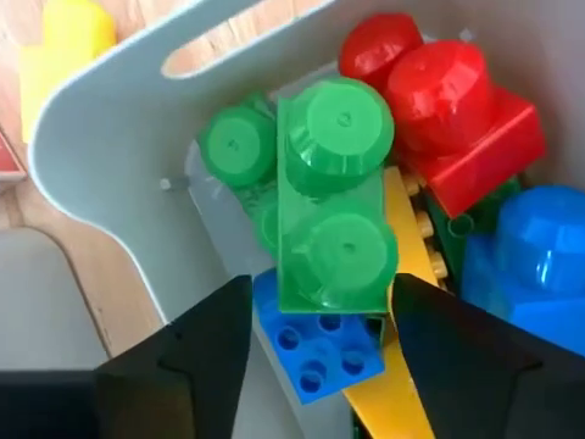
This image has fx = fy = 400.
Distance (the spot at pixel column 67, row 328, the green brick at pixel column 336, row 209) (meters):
0.149
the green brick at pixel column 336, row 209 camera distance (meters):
0.095
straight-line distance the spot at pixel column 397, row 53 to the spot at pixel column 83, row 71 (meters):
0.085
